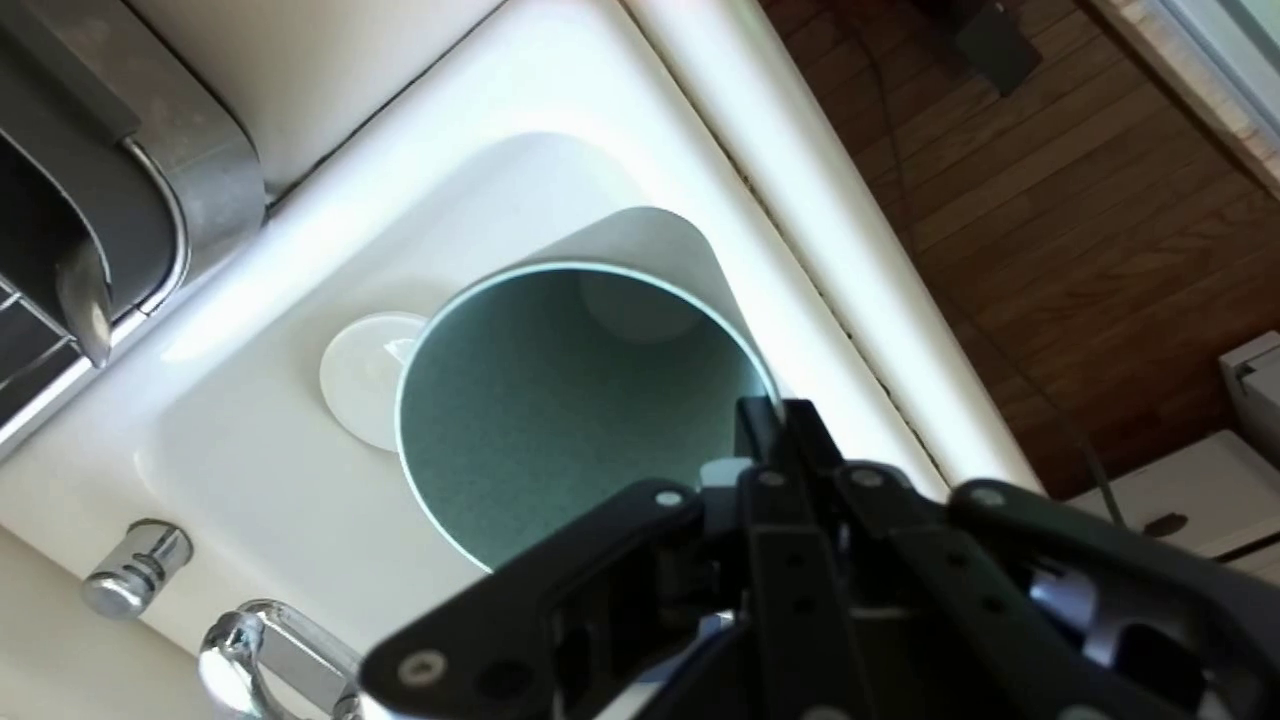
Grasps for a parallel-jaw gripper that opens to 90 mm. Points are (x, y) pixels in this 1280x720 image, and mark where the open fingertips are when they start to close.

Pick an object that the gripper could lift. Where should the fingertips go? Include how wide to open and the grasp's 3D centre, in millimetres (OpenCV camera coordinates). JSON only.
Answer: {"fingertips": [[96, 542], [182, 588]], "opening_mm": 61, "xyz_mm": [-347, 138, 503]}

